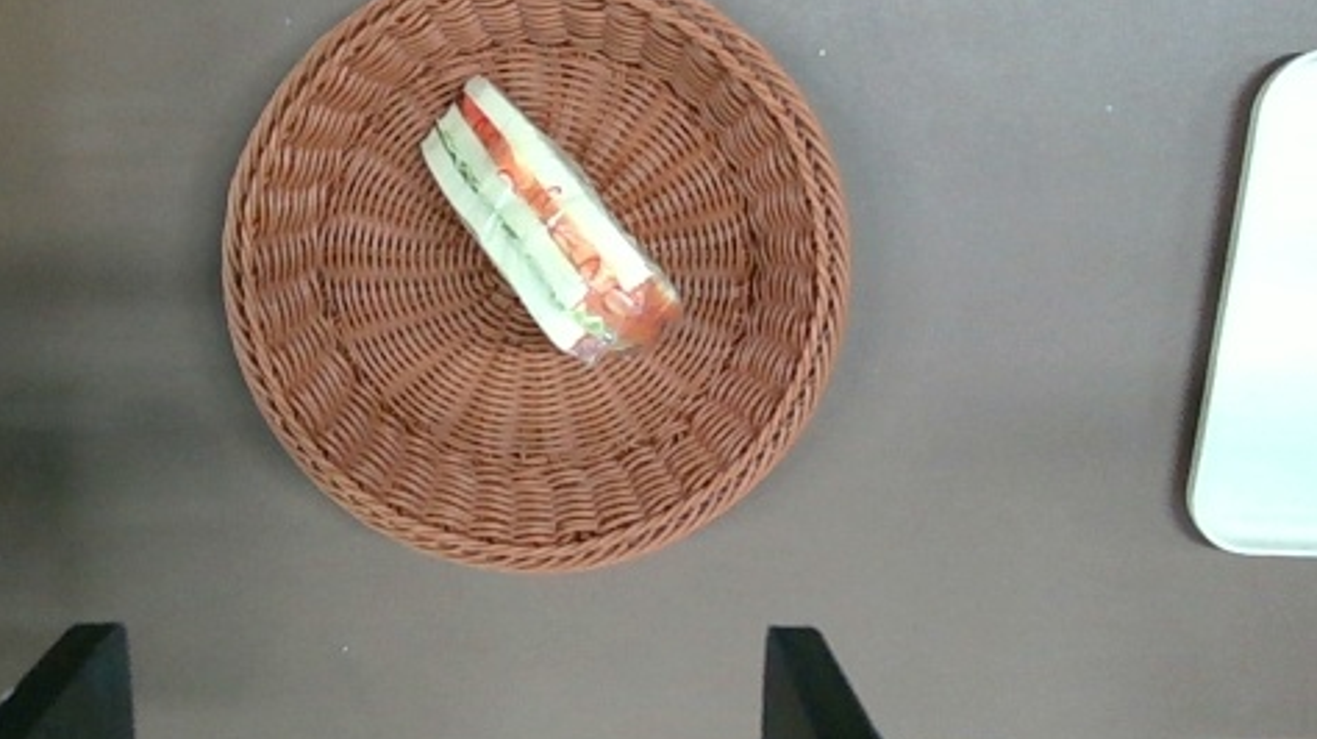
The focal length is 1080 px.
Q1. 4 cm of clearance, enough for the triangular white-bread sandwich? Write 1 for yes and 0 for no.
A1. 0

Q2. Now find how far the reddish-brown wicker basket @ (401, 373) is from the triangular white-bread sandwich @ (593, 290).
A2. 16.3 cm

Q3. Camera-to-triangular white-bread sandwich range?
A3. 43.3 cm

